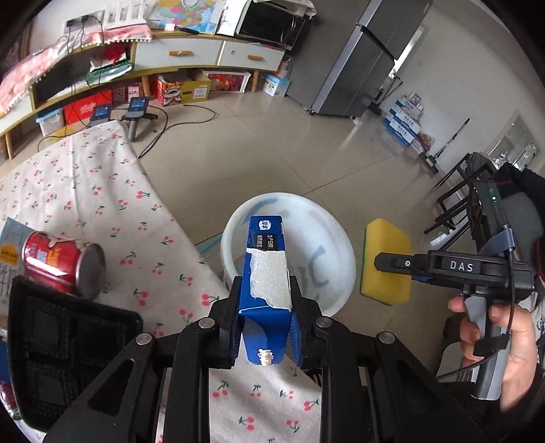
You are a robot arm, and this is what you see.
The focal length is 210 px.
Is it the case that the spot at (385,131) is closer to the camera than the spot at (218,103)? no
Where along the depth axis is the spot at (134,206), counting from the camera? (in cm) 21.1 centimetres
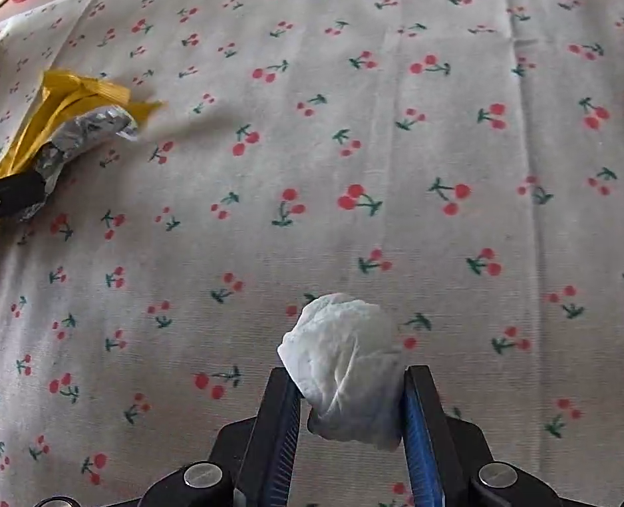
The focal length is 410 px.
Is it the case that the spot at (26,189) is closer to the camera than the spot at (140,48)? yes
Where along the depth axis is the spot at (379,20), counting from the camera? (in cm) 24.1 centimetres
